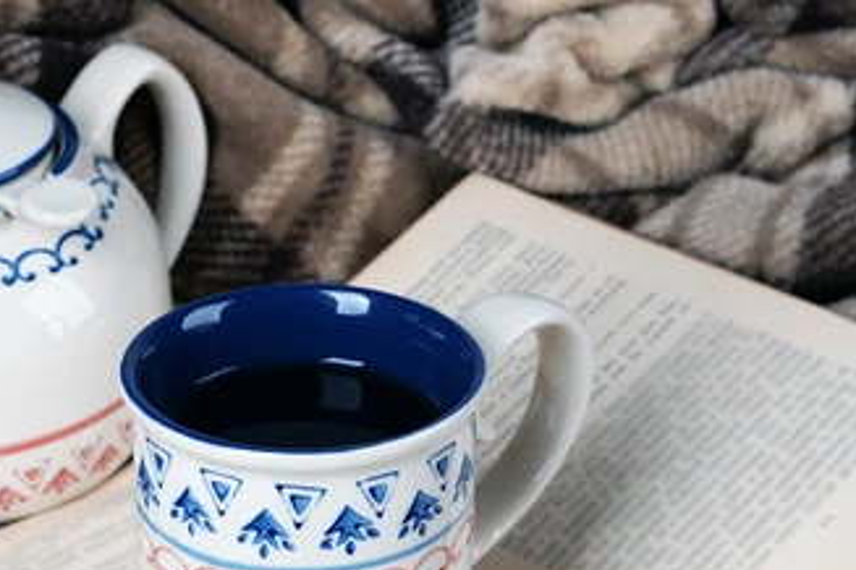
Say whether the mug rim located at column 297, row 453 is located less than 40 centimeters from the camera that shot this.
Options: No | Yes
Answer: No
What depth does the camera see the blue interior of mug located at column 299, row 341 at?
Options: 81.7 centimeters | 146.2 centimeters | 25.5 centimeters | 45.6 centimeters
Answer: 81.7 centimeters
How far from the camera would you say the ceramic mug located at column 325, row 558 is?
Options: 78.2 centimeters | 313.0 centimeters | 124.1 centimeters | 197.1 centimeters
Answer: 78.2 centimeters
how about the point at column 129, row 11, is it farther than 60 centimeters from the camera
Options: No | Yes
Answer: Yes
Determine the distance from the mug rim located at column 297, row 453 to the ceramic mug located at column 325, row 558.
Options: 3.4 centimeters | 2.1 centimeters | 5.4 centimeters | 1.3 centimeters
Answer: 3.4 centimeters
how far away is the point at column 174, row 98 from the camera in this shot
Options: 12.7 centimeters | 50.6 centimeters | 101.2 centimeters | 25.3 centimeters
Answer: 101.2 centimeters
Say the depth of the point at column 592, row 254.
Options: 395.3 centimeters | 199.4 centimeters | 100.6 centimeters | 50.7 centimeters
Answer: 100.6 centimeters
